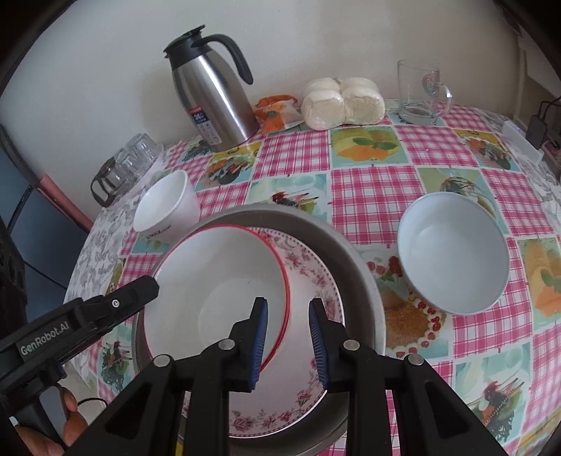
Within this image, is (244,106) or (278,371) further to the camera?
(244,106)

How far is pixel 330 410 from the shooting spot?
0.107 metres

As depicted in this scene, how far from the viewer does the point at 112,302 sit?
0.332 feet

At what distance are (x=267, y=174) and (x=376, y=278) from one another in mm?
222

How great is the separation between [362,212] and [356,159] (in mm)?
99

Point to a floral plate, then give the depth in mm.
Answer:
[308,276], 166 mm

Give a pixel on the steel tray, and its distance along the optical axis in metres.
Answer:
(353, 266), 0.148 metres

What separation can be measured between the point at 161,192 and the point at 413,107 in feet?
1.571

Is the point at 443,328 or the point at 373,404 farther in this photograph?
the point at 443,328

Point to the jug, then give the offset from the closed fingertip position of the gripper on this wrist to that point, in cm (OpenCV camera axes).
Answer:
(214, 91), offset (-13.0, -32.4, 17.5)

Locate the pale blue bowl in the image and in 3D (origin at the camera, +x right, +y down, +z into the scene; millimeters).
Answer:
[452, 259], at (156, 12, 156)

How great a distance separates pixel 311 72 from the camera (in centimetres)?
37.2

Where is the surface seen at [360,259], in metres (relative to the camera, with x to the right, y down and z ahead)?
(0.055, 0.008, 0.149)

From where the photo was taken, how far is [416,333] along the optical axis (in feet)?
0.513

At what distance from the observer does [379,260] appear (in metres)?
0.203

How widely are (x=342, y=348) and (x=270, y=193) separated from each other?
250 mm

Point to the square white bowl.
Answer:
[165, 207]

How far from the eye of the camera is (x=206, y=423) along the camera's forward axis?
0.135ft

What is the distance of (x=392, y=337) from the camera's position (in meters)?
0.163

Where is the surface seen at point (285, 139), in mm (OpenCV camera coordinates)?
(2, -196, 357)

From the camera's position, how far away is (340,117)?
1.029 ft

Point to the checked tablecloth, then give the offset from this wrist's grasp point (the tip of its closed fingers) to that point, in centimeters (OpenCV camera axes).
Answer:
(367,189), offset (10.3, -10.9, 12.1)

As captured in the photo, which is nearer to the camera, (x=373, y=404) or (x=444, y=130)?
(x=373, y=404)
